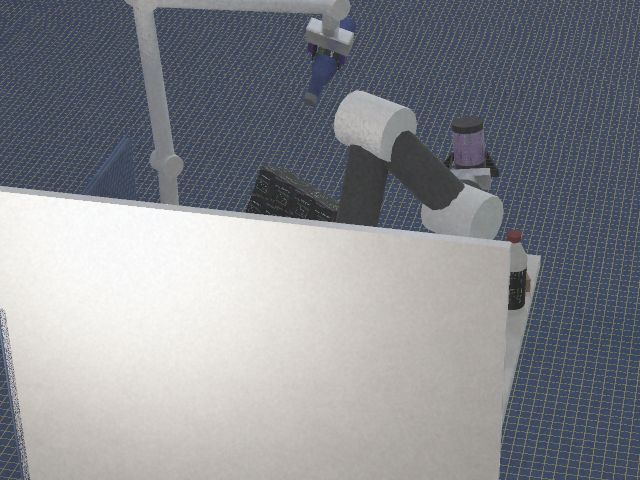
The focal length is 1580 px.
the bottle located at <468, 142> len (m): 0.1
distance from camera to the bottle located at <468, 142> (m): 3.3
